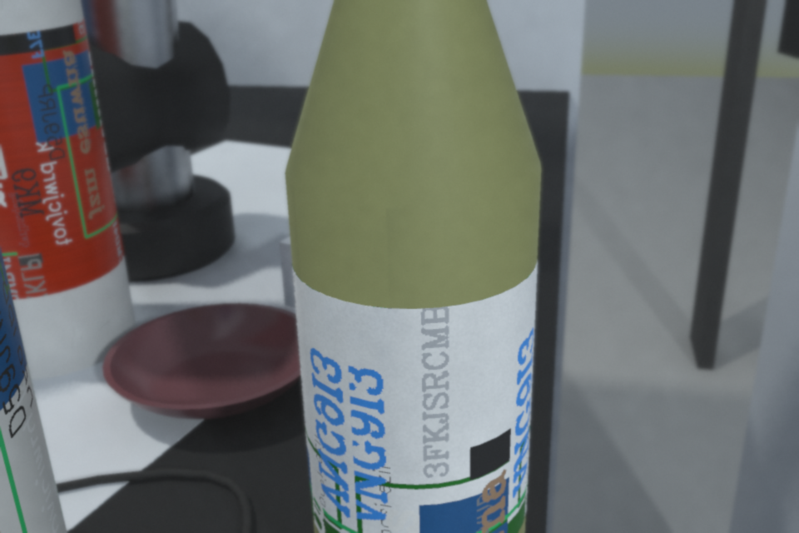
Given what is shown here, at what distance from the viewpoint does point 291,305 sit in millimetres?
439

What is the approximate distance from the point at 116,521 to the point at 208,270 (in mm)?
213

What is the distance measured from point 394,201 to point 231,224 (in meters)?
0.351

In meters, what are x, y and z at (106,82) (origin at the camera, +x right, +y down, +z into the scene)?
(-0.149, -0.094, 0.429)

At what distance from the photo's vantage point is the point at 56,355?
378mm

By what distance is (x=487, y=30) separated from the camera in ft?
0.582

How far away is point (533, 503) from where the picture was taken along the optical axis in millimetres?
296

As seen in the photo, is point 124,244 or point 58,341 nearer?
point 58,341

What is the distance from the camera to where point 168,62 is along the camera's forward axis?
456mm

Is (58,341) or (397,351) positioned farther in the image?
(58,341)

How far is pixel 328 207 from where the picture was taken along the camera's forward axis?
0.178 metres

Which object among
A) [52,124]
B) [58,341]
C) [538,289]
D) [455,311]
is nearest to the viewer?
[455,311]

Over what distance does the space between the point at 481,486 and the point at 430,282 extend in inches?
2.28

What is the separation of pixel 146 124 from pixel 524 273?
0.313 meters

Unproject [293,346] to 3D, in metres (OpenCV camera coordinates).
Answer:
(-0.048, 0.036, 0.381)

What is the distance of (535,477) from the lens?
0.309 meters

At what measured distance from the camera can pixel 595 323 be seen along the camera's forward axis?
77.17 inches

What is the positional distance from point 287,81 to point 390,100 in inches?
32.04

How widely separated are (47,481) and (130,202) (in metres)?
0.306

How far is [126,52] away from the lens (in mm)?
438

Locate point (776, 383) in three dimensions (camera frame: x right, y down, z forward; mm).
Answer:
(408, 126, 911)

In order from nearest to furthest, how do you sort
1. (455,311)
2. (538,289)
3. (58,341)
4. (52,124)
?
(455,311), (52,124), (58,341), (538,289)

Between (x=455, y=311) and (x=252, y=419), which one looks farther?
(x=252, y=419)
